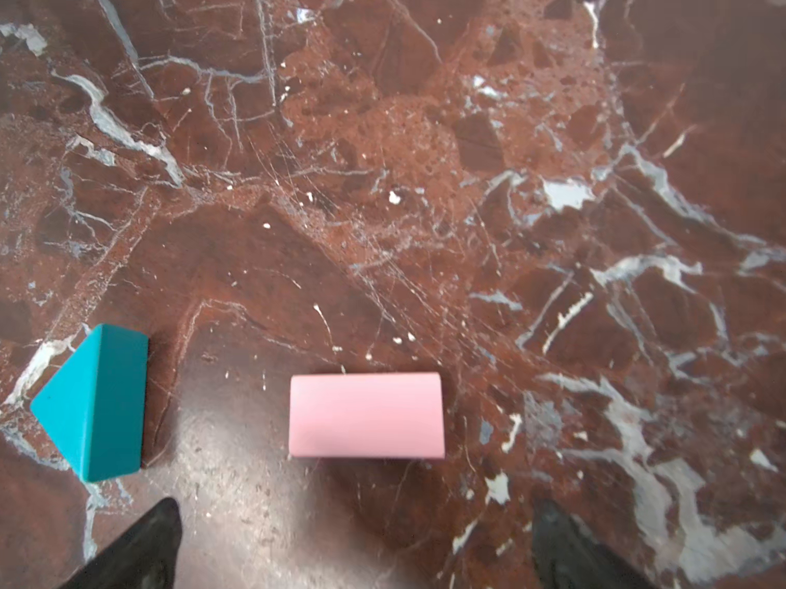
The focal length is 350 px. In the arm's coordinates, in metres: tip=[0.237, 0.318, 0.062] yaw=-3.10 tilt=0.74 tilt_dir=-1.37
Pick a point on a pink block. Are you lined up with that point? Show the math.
Pink block: at (365, 416)
Where the gripper would land if lowered straight down: (368, 479)
Error right in the image ≈ 0.001 m
Error up in the image ≈ 0.024 m
Image right, in the arm's axes = (cos(yaw), sin(yaw)) = (cos(-3.10), sin(-3.10)) = (-0.999, -0.042)
Image up, in the arm's axes = (-sin(yaw), cos(yaw)) = (0.042, -0.999)
Move = error right · image right + error up · image up = 0.001 · (-0.999, -0.042) + 0.024 · (0.042, -0.999) = (0.000, -0.024) m
Target = tip + move = (0.237, 0.318) + (0.000, -0.024) = (0.237, 0.294) m
Distance to move = √(0.000² + (-0.024)²) = 0.024 m
Lined up (within 0.02 m)? 0.024 ≥ 0.02, so no
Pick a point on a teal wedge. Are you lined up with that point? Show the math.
Teal wedge: at (93, 404)
Where the gripper would land if lowered straight down: (368, 479)
Error right in the image ≈ -0.106 m
Error up in the image ≈ 0.029 m
Image right, in the arm's axes = (cos(yaw), sin(yaw)) = (cos(-3.10), sin(-3.10)) = (-0.999, -0.042)
Image up, in the arm's axes = (-sin(yaw), cos(yaw)) = (0.042, -0.999)
Move = error right · image right + error up · image up = -0.106 · (-0.999, -0.042) + 0.029 · (0.042, -0.999) = (0.107, -0.025) m
Target = tip + move = (0.237, 0.318) + (0.107, -0.025) = (0.344, 0.293) m
Distance to move = √(0.107² + (-0.025)²) = 0.110 m
Lined up (within 0.02 m)? 0.110 ≥ 0.02, so no
